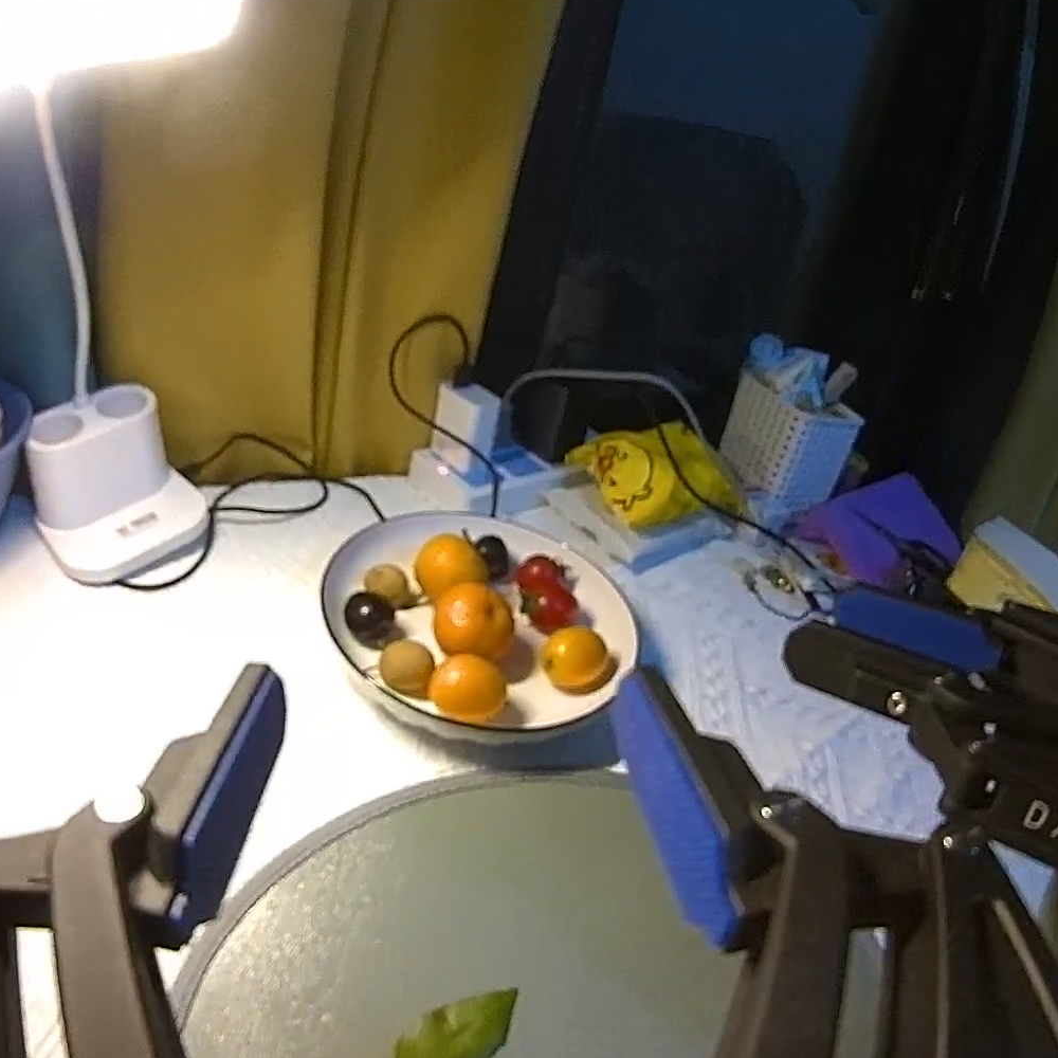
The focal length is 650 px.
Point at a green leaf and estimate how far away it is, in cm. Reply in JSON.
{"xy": [453, 1038], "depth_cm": 17.4}
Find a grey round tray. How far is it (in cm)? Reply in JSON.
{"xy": [453, 890], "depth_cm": 23.1}
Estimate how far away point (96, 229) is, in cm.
32.2
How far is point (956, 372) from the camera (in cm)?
82.0
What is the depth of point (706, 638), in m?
0.40
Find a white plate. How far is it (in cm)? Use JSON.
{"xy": [612, 623], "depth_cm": 36.7}
